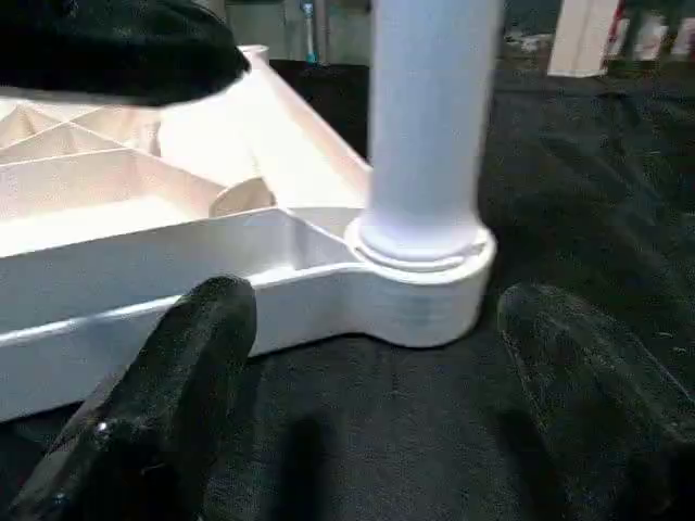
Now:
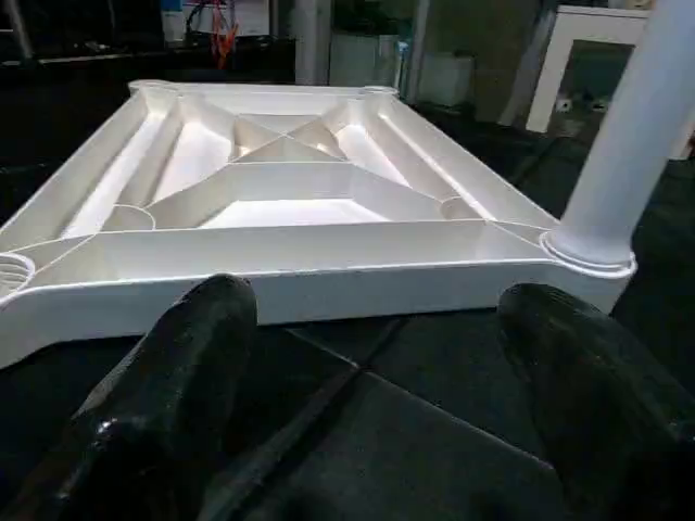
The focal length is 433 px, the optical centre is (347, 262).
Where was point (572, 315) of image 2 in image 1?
on the gripper
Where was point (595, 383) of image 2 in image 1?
on the gripper
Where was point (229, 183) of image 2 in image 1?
out of view
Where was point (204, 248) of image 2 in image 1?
out of view
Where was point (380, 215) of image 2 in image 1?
[195, 213]
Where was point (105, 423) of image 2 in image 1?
on the gripper
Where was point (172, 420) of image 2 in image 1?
on the gripper
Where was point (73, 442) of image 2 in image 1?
on the gripper
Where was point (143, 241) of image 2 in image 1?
out of view
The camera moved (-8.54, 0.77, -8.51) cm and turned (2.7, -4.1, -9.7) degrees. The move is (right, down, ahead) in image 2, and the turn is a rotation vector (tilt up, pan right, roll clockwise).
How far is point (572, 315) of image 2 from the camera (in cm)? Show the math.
Same point in image 1: it moves with the camera, so can't triangulate
Estimated depth ≈ 7.9 cm
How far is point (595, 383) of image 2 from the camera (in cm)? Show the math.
Same point in image 1: it moves with the camera, so can't triangulate
Estimated depth ≈ 6.8 cm
